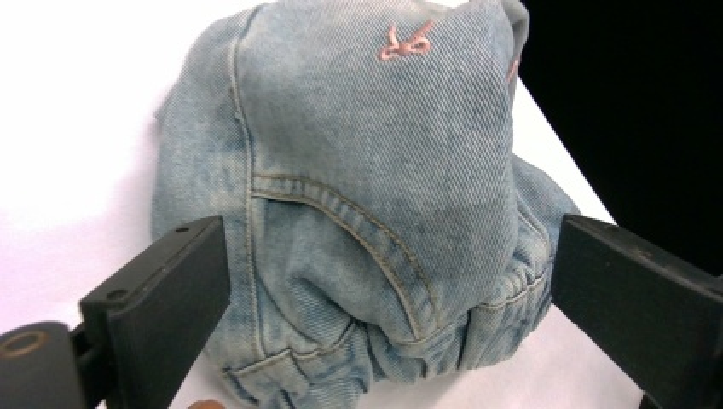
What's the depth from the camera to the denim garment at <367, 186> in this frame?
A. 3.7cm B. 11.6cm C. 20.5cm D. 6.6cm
B
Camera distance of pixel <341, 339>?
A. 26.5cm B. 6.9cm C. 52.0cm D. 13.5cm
D
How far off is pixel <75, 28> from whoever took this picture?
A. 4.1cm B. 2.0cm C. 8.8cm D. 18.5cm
D
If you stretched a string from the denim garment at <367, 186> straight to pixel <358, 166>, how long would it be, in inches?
0.3in
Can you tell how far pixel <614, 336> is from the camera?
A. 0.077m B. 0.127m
A
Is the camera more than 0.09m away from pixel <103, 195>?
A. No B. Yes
B
